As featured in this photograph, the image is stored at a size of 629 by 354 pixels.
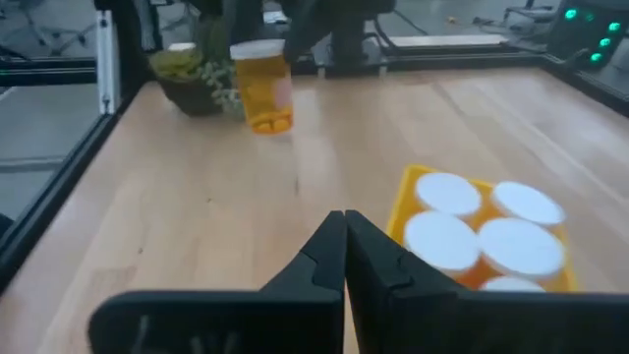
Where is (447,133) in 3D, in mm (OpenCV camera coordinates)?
(172, -59, 415)

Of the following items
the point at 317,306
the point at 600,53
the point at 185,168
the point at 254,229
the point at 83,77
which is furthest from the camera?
the point at 600,53

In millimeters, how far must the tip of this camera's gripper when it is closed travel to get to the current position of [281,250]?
170

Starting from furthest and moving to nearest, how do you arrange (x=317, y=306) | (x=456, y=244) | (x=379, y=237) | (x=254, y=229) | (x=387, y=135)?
(x=387, y=135) → (x=254, y=229) → (x=456, y=244) → (x=379, y=237) → (x=317, y=306)

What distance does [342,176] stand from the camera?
344mm

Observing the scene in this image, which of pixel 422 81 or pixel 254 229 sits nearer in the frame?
pixel 254 229

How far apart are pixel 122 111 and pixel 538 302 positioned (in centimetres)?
53.0

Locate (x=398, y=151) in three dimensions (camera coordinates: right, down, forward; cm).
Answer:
(9.9, -3.2, 38.2)

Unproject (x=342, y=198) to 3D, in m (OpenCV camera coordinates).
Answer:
(0.027, 0.020, 0.318)

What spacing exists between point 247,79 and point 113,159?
0.221 meters

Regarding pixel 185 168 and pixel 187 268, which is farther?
pixel 185 168

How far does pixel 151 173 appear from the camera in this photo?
0.345m

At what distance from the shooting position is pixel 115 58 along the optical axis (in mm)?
458

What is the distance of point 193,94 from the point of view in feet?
1.328

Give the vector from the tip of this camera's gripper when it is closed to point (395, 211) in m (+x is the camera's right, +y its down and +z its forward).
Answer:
(0.051, 0.007, 0.138)

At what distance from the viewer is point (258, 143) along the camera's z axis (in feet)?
1.282

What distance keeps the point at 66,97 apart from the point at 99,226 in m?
0.311

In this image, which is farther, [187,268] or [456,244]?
[187,268]

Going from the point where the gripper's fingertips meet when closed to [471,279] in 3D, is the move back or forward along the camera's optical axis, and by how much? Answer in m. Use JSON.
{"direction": "forward", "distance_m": 0.071}

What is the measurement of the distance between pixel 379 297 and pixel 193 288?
214 millimetres

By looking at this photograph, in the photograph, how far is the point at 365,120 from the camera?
17.12 inches

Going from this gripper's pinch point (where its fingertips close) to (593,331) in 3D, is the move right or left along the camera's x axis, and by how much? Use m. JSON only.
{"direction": "right", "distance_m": 0.020}

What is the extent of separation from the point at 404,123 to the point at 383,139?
0.173ft

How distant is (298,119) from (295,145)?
61 mm

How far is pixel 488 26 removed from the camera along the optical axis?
146.20 inches

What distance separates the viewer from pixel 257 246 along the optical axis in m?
0.272

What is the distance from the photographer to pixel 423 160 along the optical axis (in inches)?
14.53
